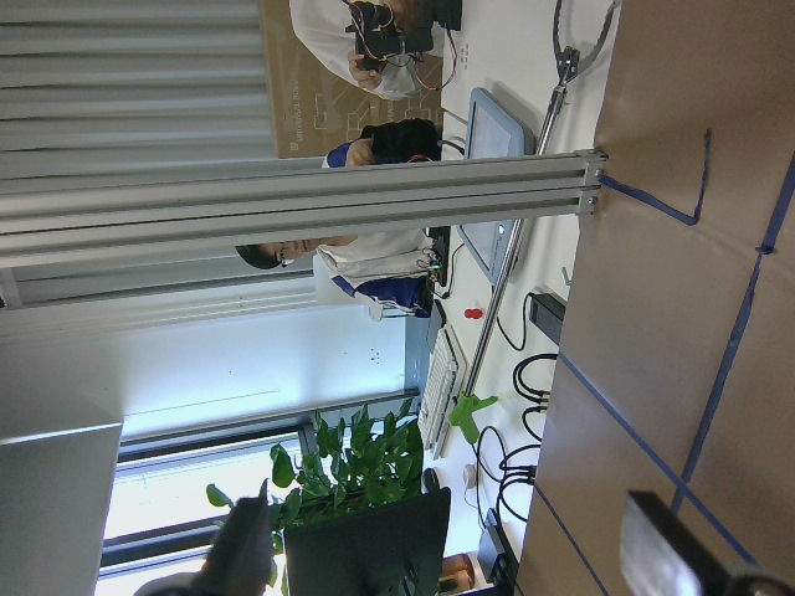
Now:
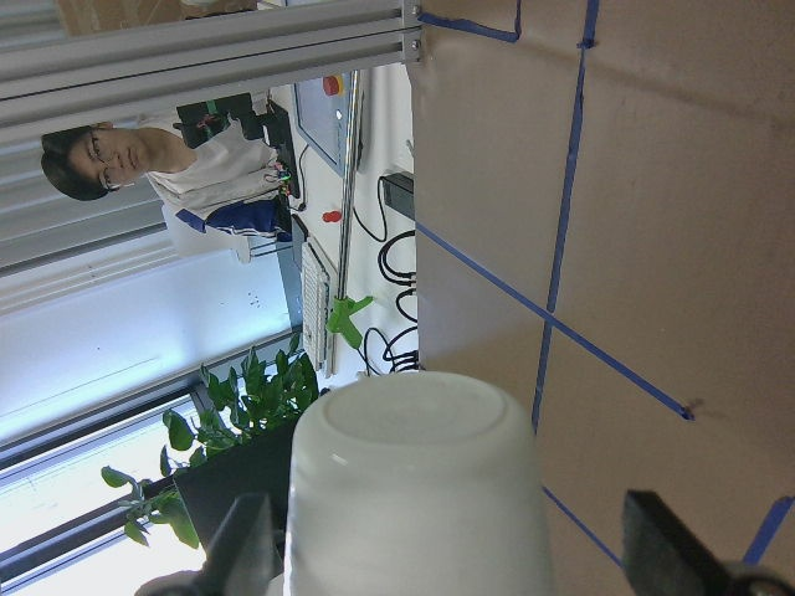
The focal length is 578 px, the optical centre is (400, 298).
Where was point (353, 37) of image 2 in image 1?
[536, 191]
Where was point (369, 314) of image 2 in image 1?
[490, 413]
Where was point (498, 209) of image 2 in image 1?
[647, 367]
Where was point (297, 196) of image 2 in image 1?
[443, 285]
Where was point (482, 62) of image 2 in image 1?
[655, 233]
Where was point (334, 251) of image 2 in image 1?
[469, 346]
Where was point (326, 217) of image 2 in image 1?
[467, 313]
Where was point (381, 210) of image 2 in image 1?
[524, 322]
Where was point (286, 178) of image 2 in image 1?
[437, 266]
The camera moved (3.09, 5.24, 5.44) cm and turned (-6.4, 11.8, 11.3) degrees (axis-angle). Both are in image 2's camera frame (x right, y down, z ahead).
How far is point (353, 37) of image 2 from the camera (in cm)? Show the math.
Match in image 1: (536, 191)
Lens distortion: small
Corrected for the turn = (536, 191) rotated by (6.4, -11.8, -11.3) degrees = (387, 113)
Parallax in y = 113 - 37 = 76 px
Pixels from centre = 113 - 298 = -185 px
Depth = (focal length · move down - pixels from centre · move ahead) / parallax = (578 · 5.24 - (-185) · 5.44) / 76 = (3028.72 - (-1006.4)) / 76 = 4035.12 / 76 = 53.1 cm
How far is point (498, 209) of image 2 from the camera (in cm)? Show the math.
Match in image 1: (647, 367)
Lens distortion: small
Corrected for the turn = (647, 367) rotated by (6.4, -11.8, -11.3) degrees = (518, 265)
Parallax in y = 265 - 209 = 56 px
Pixels from centre = 265 - 298 = -33 px
Depth = (focal length · move down - pixels from centre · move ahead) / parallax = (578 · 5.24 - (-33) · 5.44) / 56 = (3028.72 - (-179.52)) / 56 = 3208.24 / 56 = 57.3 cm
